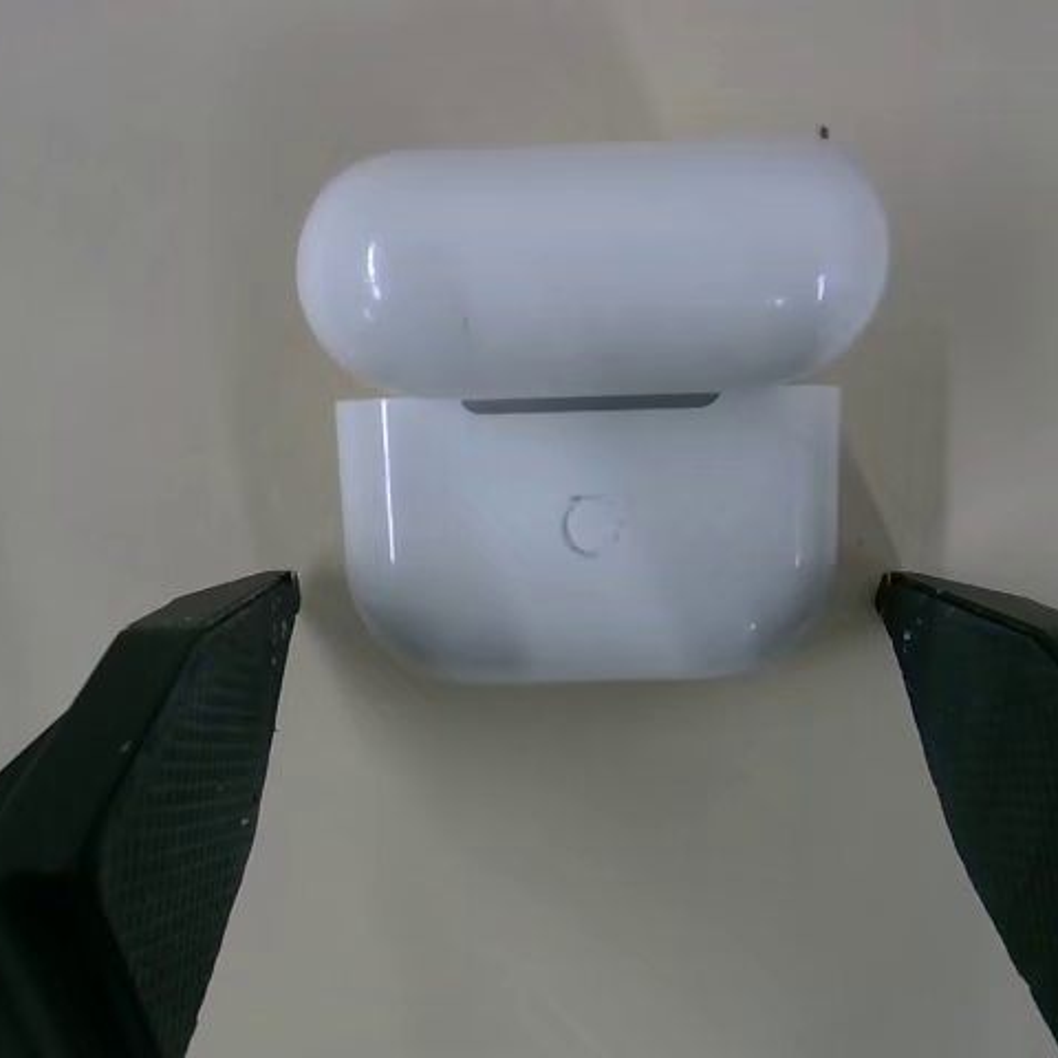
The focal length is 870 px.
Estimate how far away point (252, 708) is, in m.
0.086
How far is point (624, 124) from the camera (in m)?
0.106
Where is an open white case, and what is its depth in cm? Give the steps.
Pixel: (589, 417)
Endpoints: (589, 147), (604, 678)
Apparent span = sqrt((604 - 589)**2 + (678 - 147)**2) = 531 px
Real span ~ 5.3 cm
Distance = focal length * real span / apparent span = 870 * 5.3 / 531 = 8.7 cm
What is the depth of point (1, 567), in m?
0.119
